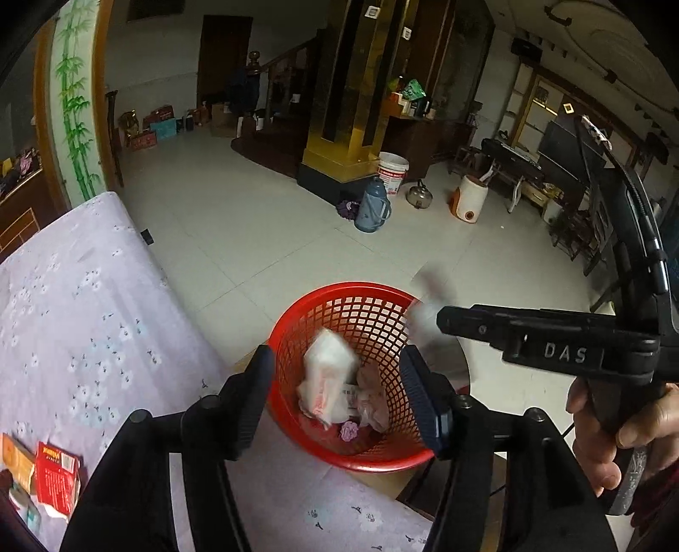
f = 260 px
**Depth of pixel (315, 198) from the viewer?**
The depth of pixel (315, 198) is 2.00 metres.

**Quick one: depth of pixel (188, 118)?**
In this image, the depth of pixel (188, 118) is roughly 3.01 metres.

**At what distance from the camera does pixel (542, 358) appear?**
Pixel (542, 358) appears at a camera distance of 0.08 metres.

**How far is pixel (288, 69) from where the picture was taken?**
In this image, the depth of pixel (288, 69) is roughly 2.29 metres.

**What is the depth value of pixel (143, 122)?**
The camera is separated from pixel (143, 122) by 2.59 metres.

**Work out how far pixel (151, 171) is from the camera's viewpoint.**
The range from the camera to pixel (151, 171) is 2.06 metres.

